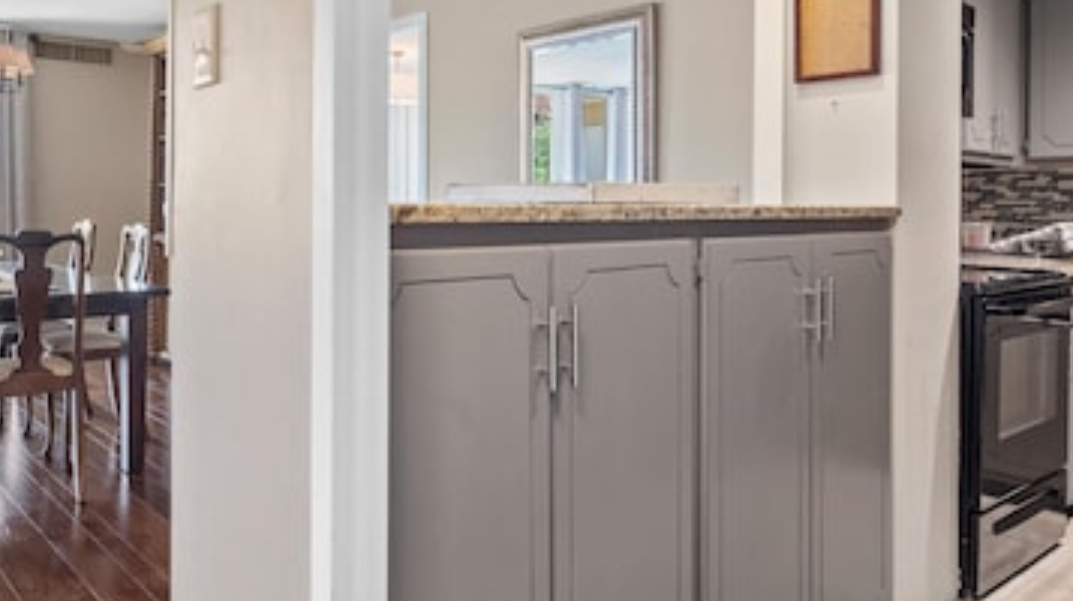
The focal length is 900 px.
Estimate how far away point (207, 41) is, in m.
1.479
